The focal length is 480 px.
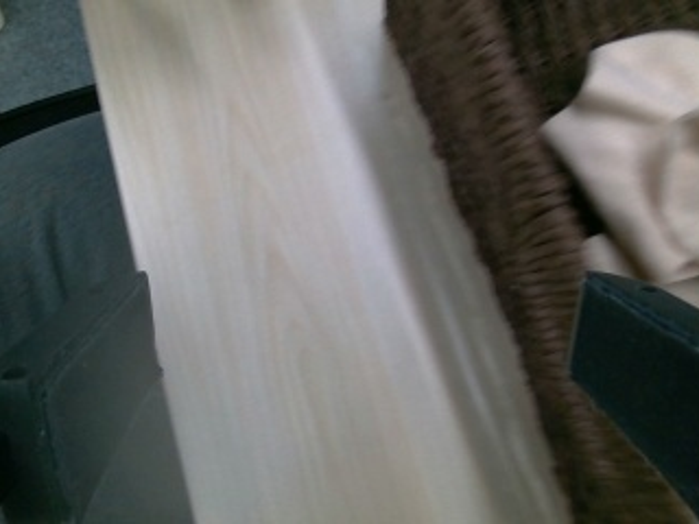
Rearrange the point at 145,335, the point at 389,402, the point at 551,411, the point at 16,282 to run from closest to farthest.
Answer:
the point at 145,335 → the point at 551,411 → the point at 389,402 → the point at 16,282

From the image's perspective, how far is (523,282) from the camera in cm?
15.8

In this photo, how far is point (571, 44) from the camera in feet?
0.774

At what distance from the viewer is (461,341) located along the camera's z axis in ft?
0.723

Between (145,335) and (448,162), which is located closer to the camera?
(145,335)

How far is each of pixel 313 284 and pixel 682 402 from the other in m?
0.174

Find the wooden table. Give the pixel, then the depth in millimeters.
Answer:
(293, 271), 234 millimeters

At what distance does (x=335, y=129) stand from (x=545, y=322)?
0.462ft

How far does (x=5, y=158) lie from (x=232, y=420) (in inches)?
11.54

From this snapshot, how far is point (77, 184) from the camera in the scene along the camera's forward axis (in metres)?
0.339

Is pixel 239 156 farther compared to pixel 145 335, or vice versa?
pixel 239 156

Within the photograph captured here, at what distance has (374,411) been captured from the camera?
0.220 metres

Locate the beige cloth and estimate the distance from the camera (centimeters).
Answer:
[686, 164], 19.8 centimeters

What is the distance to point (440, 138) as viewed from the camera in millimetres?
222

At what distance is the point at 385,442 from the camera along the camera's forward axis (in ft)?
0.712

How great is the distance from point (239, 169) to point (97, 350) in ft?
0.616

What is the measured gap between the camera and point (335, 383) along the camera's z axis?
223mm

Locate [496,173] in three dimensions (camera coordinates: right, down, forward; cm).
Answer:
(4.1, -2.5, 13.7)

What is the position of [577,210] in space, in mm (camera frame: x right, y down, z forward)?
(102, -23, 221)
